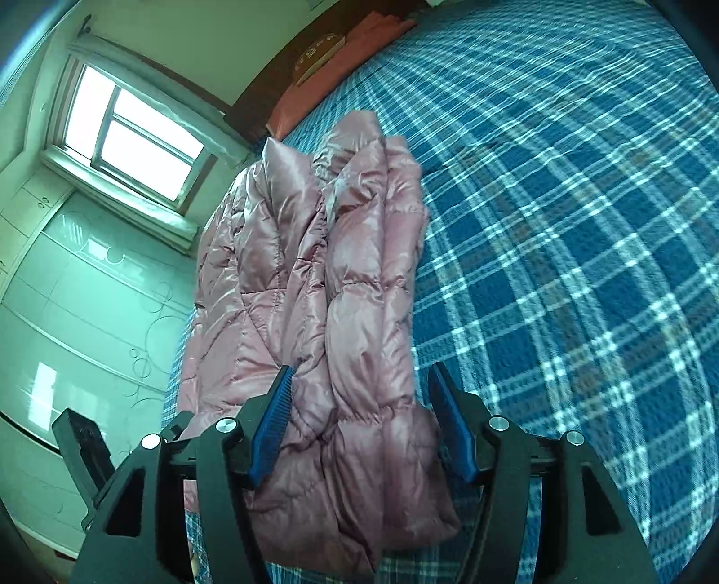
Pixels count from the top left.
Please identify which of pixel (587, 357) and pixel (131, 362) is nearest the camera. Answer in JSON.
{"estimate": "pixel (587, 357)"}
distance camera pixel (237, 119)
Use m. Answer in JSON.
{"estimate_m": 1.53}
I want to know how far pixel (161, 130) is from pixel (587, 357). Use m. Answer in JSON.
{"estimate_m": 2.77}
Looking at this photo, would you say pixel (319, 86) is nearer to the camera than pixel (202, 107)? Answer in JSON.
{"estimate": true}
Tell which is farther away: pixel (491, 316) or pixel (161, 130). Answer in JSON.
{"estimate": "pixel (161, 130)"}
